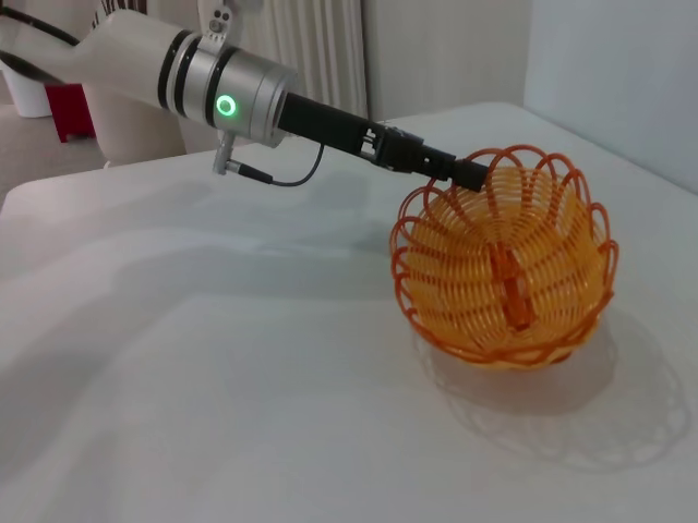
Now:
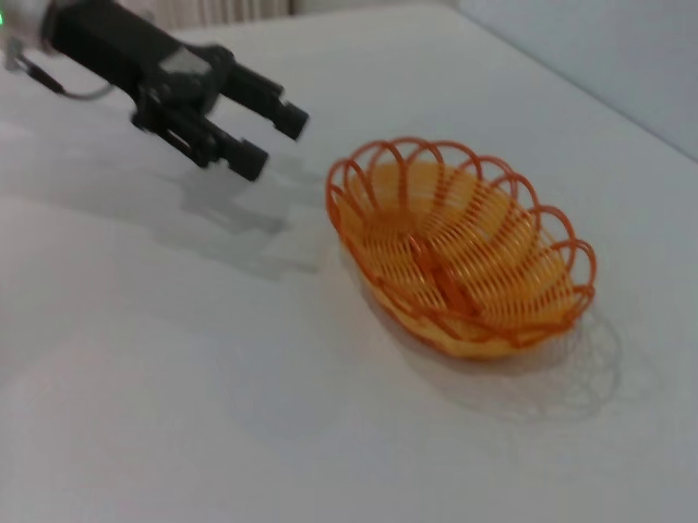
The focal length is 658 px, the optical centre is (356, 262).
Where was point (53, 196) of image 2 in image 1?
[168, 283]
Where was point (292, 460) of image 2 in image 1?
[378, 504]
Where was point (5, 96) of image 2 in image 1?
[128, 204]
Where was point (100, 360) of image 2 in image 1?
[207, 417]
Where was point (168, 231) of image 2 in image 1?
[265, 308]
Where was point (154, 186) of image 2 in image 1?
[252, 272]
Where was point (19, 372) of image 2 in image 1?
[138, 427]
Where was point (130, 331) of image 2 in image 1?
[232, 393]
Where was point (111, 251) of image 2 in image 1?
[216, 326]
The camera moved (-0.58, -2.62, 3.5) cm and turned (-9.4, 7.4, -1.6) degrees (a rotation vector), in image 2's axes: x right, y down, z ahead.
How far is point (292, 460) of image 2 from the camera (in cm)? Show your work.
In image 1: (378, 504)
Lens distortion: small
Corrected for the turn = (378, 504) rotated by (9.4, -7.4, 1.6) degrees = (289, 387)
Parallax in y = 387 - 460 = -73 px
Pixels from centre = 387 - 262 = 125 px
Depth = (focal length · move down - pixels from centre · move ahead) / parallax = (658 · (-2.62) - 125 · 3.5) / (-73) = (-1723.96 - 437.5) / (-73) = -2161.46 / (-73) = 29.6 cm
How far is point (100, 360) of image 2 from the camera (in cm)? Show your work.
In image 1: (207, 417)
Lens distortion: small
Corrected for the turn = (207, 417) rotated by (9.4, -7.4, 1.6) degrees = (116, 305)
Parallax in y = 305 - 360 = -55 px
Pixels from centre = 305 - 262 = 43 px
Depth = (focal length · move down - pixels from centre · move ahead) / parallax = (658 · (-2.62) - 43 · 3.5) / (-55) = (-1723.96 - 150.5) / (-55) = -1874.46 / (-55) = 34.1 cm
